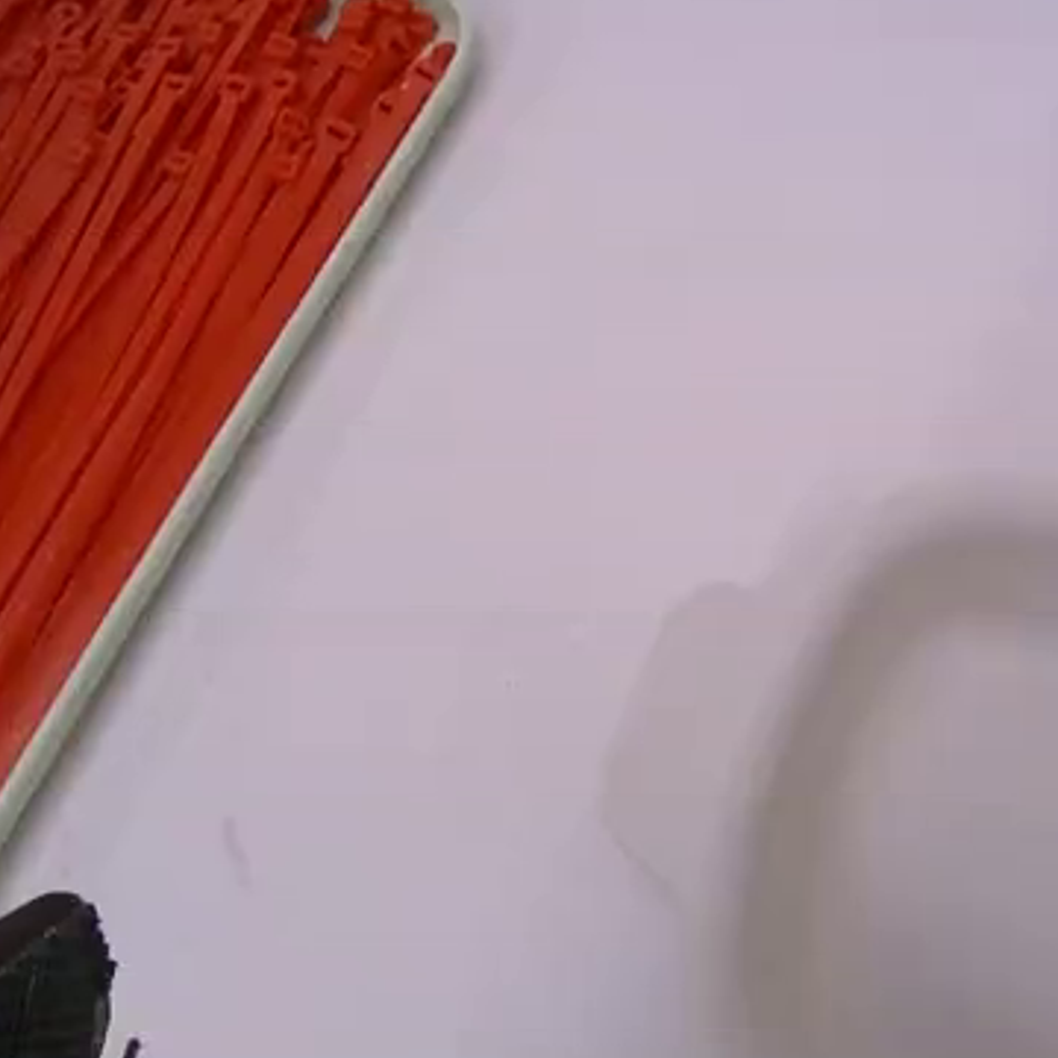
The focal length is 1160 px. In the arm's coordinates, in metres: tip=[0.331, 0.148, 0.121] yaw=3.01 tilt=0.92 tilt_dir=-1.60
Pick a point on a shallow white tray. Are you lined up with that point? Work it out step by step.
Shallow white tray: pixel (941, 777)
Going straight down, the gripper lands at: (751, 1027)
Error right in the image ≈ 0.041 m
Error up in the image ≈ 0.051 m
Image right, in the arm's axes = (cos(yaw), sin(yaw)) = (cos(3.01), sin(3.01)) = (-0.991, 0.131)
Image up, in the arm's axes = (-sin(yaw), cos(yaw)) = (-0.131, -0.991)
Move = error right × image right + error up × image up = 0.041 × (-0.991, 0.131) + 0.051 × (-0.131, -0.991) = (-0.047, -0.045) m
Goal = tip + move = (0.331, 0.148) + (-0.047, -0.045) = (0.284, 0.103) m
Length of the move = √((-0.047)² + (-0.045)²) = 0.065 m
Lined up (within 0.02 m)? 0.065 ≥ 0.02, so no
